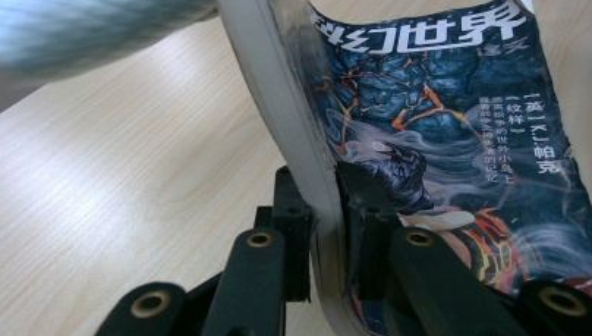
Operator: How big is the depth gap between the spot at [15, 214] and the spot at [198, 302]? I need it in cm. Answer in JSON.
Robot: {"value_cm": 17.8}
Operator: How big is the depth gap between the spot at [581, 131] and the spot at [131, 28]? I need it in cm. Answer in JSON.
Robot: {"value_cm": 10.5}
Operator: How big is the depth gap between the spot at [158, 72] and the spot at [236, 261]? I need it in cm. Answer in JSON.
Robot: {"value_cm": 28.4}
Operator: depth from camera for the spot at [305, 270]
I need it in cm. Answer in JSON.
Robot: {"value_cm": 8.0}
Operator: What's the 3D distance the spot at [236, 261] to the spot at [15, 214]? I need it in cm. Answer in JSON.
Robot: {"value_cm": 26.9}
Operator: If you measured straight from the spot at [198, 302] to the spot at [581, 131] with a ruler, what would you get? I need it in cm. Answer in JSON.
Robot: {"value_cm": 20.6}
